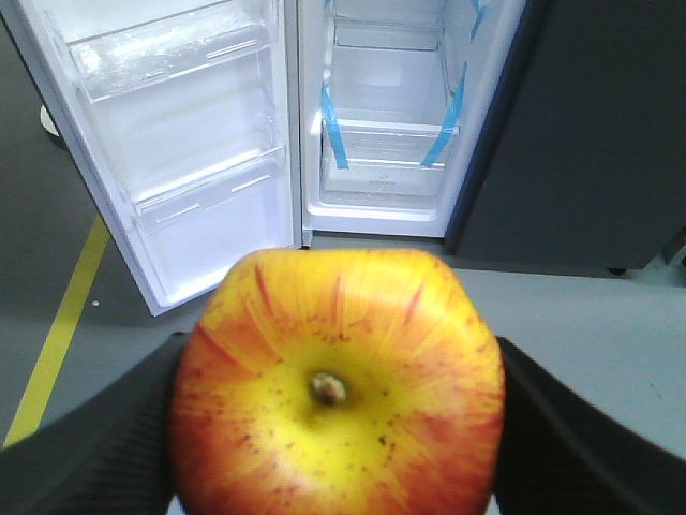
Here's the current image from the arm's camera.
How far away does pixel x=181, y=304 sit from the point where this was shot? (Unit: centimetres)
125.0 centimetres.

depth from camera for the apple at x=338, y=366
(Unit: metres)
I'd estimate 0.086 metres.

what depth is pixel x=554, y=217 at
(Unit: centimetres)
That's 114.9 centimetres.

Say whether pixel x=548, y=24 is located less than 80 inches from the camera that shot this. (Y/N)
Y

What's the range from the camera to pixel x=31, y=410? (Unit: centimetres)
Its depth is about 110.9 centimetres.

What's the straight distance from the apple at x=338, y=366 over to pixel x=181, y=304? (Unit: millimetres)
Straight line: 1230 millimetres.

